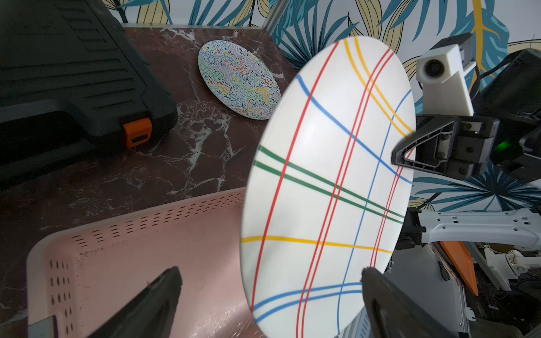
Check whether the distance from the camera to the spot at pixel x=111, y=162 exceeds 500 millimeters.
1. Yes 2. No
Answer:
2
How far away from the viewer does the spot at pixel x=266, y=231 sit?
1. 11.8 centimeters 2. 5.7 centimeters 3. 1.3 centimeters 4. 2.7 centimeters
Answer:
1
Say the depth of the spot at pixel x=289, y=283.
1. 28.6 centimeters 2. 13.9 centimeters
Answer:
2
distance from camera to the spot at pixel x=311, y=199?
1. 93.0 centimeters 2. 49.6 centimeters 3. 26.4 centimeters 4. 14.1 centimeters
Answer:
4
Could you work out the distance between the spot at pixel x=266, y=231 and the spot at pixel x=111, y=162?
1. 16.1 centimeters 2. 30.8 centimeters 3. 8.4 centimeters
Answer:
2
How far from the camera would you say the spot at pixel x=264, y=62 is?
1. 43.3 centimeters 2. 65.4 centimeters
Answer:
2
